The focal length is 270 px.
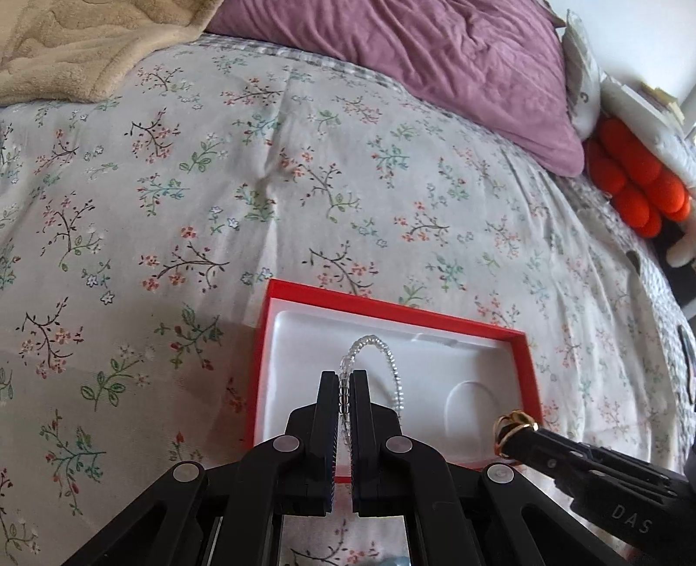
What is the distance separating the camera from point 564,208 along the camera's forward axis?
1.336 ft

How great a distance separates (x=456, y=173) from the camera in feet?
1.095

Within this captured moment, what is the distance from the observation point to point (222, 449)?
0.495 ft

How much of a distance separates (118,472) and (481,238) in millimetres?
370

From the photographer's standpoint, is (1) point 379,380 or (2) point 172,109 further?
(2) point 172,109

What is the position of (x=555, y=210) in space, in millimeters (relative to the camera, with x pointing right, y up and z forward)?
(313, 124, 398)

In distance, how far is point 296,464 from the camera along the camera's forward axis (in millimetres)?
71

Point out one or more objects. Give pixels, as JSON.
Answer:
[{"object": "clear bead bracelet", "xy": [373, 370]}]

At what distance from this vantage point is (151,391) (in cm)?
14.6

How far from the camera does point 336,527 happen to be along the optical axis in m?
0.145

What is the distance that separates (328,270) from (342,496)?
154 millimetres

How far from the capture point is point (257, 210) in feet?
0.779

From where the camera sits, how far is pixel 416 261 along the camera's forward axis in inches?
10.70

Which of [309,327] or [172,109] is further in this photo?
[172,109]

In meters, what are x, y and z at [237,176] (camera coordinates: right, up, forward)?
(-0.096, 0.099, 0.250)

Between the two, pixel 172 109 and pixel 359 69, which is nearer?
pixel 172 109

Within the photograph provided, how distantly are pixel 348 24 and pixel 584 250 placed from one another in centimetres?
50.7

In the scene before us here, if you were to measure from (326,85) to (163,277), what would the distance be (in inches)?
11.20
